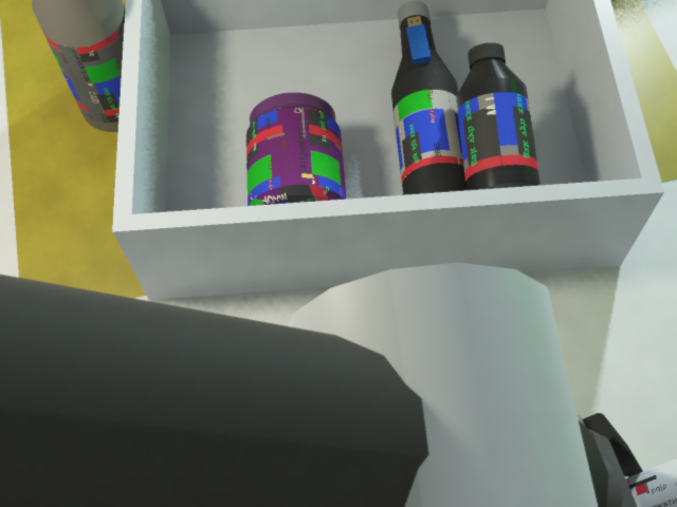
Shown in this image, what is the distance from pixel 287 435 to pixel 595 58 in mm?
591

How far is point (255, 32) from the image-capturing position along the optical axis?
861 mm

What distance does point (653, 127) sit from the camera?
2.629ft

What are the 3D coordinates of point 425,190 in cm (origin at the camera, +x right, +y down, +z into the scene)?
(7.1, -5.1, 70.7)

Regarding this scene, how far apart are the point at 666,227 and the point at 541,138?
136 mm

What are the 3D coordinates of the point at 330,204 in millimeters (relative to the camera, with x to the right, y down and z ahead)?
(-6, -36, 632)

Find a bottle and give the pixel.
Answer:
(495, 124)

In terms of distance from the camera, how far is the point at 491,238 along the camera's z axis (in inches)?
26.60

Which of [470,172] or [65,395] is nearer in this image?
[65,395]

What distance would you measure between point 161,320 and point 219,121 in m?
0.609

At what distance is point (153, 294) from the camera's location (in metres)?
0.723

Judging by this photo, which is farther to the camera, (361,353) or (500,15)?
(500,15)

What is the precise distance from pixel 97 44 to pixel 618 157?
428 mm

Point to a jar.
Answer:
[294,151]

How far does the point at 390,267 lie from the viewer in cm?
71.0

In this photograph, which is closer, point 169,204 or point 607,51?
point 607,51

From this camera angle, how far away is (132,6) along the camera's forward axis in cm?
72.4

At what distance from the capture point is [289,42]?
85.4 centimetres

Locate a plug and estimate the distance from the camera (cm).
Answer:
(418, 40), 77.1 cm

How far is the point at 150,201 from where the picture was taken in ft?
2.313
